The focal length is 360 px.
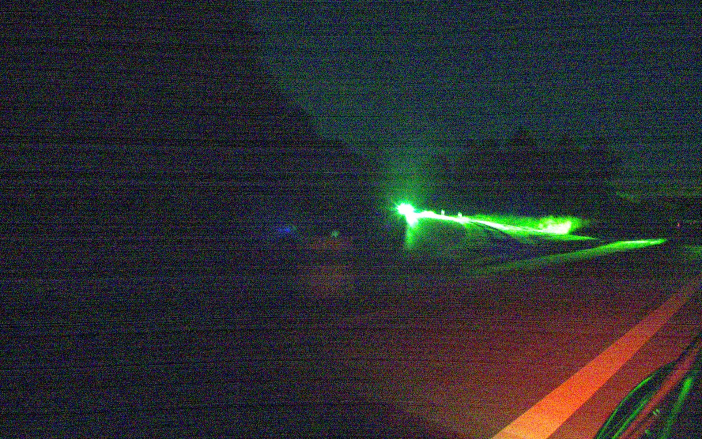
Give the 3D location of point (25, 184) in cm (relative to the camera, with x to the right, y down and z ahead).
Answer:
(-995, -91, 1124)

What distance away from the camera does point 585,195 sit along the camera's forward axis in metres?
66.4

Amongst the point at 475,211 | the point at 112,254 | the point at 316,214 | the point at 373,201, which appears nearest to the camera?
the point at 112,254

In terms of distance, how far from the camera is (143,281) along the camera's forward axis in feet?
29.7

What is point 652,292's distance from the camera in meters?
7.24

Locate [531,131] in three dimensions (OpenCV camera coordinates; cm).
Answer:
(3717, -1623, 7305)

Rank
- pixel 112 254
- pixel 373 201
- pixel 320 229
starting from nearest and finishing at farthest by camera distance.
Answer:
pixel 112 254 → pixel 320 229 → pixel 373 201

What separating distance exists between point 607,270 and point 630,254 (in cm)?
629

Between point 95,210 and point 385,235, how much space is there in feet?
61.3

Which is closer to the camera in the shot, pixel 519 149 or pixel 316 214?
pixel 316 214

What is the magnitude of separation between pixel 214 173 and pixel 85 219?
5.32 m

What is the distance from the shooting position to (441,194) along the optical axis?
7925cm

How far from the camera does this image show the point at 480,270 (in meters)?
9.91

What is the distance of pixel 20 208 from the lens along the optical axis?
11.2 meters

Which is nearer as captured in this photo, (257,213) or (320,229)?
(257,213)

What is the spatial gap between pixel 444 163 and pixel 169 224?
70.4 metres

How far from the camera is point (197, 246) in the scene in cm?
1429

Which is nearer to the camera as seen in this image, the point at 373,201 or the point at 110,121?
the point at 110,121

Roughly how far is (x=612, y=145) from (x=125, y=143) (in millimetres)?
80721

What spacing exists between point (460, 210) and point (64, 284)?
2782 inches

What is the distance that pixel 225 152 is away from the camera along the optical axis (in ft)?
54.8

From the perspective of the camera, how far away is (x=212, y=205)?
1721 cm

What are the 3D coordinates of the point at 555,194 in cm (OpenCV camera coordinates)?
(3858, -375, 6680)
